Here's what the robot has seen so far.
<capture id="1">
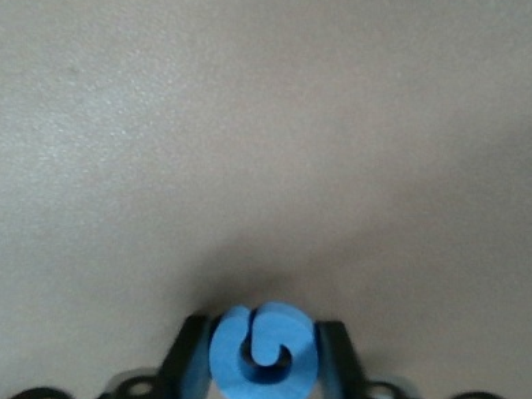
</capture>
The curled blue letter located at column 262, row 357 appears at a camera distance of 15.2 cm.
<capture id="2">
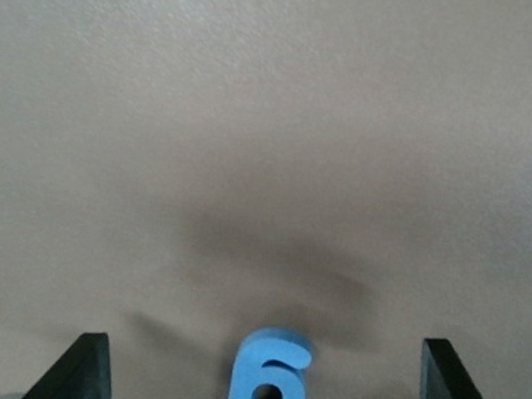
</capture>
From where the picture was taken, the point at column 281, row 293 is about 17.1 cm away.
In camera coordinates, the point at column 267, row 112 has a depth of 16.0 cm.
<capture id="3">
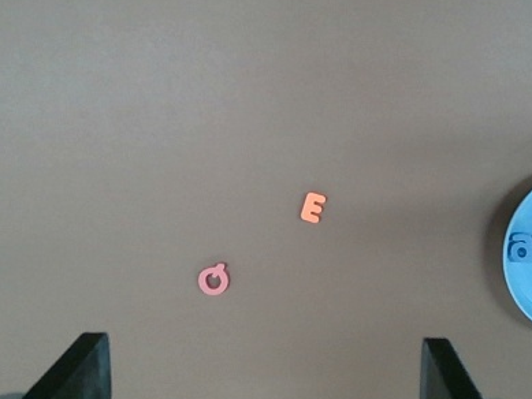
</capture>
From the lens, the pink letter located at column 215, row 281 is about 61.3 cm away.
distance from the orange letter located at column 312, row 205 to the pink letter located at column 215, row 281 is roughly 14.0 cm
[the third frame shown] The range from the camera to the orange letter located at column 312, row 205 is 58.7 cm.
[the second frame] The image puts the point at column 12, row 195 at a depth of 17.0 cm.
